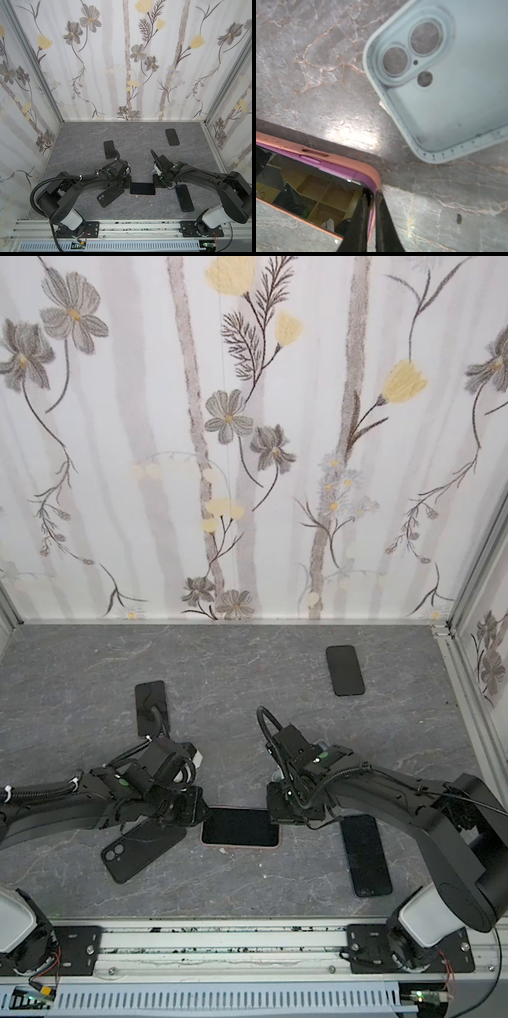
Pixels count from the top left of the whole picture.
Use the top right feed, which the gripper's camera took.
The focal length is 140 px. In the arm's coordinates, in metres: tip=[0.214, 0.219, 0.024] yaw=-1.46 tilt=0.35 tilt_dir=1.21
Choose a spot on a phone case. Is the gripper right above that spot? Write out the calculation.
Phone case: at (262, 137)
Going straight down, the gripper lands at: (370, 199)
Error right in the image ~ -0.092 m
Error up in the image ~ 0.028 m
Image right, in the arm's axes = (cos(yaw), sin(yaw)) = (cos(-1.46), sin(-1.46)) = (0.111, -0.994)
Image up, in the arm's axes = (-sin(yaw), cos(yaw)) = (0.994, 0.111)
Move = error right * image right + error up * image up = -0.092 * (0.111, -0.994) + 0.028 * (0.994, 0.111) = (0.018, 0.095) m
Target = tip + move = (0.214, 0.219) + (0.018, 0.095) = (0.232, 0.314) m
Length of the move = sqrt(0.018**2 + 0.095**2) = 0.097 m
Lined up (within 0.02 m)? 0.097 >= 0.02, so no
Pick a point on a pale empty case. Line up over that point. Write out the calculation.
Pale empty case: at (491, 76)
Going straight down, the gripper lands at: (370, 199)
Error right in the image ~ 0.058 m
Error up in the image ~ 0.075 m
Image right, in the arm's axes = (cos(yaw), sin(yaw)) = (cos(-1.46), sin(-1.46)) = (0.111, -0.994)
Image up, in the arm's axes = (-sin(yaw), cos(yaw)) = (0.994, 0.111)
Move = error right * image right + error up * image up = 0.058 * (0.111, -0.994) + 0.075 * (0.994, 0.111) = (0.081, -0.049) m
Target = tip + move = (0.214, 0.219) + (0.081, -0.049) = (0.295, 0.170) m
Length of the move = sqrt(0.081**2 + (-0.049)**2) = 0.095 m
Already lined up (within 0.02 m)? 0.095 >= 0.02, so no
